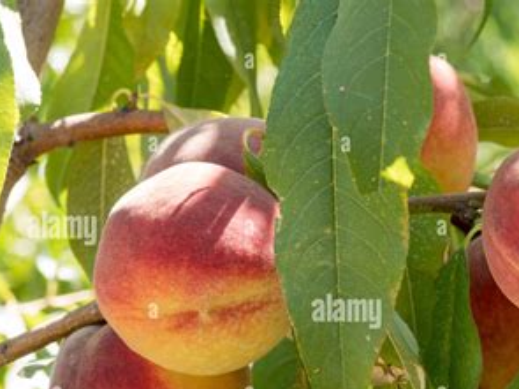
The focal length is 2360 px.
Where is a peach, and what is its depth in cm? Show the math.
Location: (192, 270)
Opposite edges: (176, 164), (210, 374)
Size in the image = √((210 − 176)² + (374 − 164)²) = 213 px
Real size ≈ 7.2 cm
Depth = focal length × real size ÷ size in the image = 2360 × 7.2 ÷ 213 = 79.8 cm
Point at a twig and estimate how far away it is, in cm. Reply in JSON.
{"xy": [21, 344], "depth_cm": 85.8}
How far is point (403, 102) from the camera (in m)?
0.75
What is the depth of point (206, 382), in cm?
85.6
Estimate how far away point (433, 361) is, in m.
0.86
